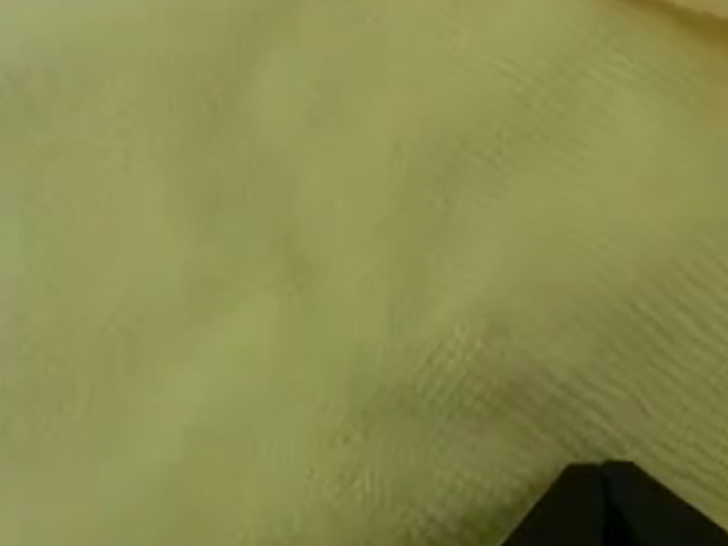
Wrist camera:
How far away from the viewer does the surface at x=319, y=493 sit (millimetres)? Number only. 105
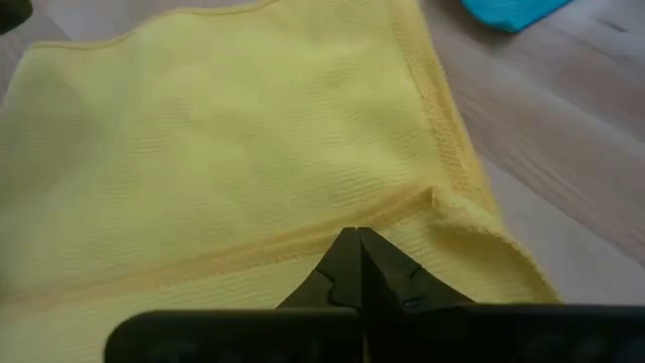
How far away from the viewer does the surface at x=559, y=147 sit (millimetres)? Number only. 122
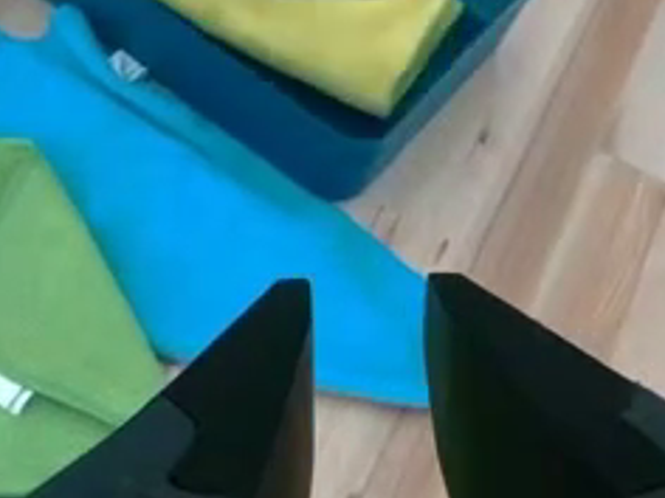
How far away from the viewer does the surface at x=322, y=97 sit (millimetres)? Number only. 494
